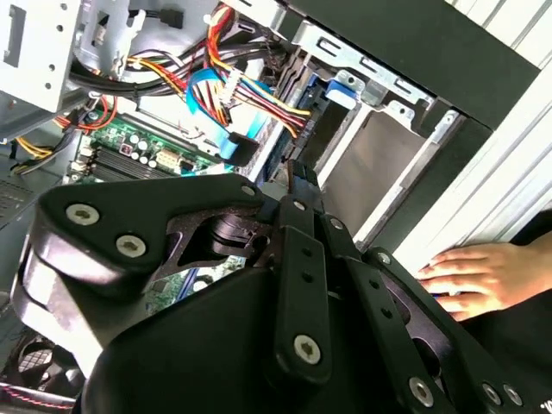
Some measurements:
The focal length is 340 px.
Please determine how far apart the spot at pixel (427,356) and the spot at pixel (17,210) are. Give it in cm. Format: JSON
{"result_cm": 34.5}
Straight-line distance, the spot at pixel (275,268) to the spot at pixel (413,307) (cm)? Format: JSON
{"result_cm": 4.8}
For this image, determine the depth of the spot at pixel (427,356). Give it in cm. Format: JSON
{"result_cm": 10.0}
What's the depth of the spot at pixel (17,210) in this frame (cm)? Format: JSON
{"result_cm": 30.3}
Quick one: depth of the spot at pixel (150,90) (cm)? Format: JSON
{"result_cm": 28.5}
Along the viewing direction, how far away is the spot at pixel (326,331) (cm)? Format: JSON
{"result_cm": 7.1}
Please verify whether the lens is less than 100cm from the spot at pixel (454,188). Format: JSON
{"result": true}
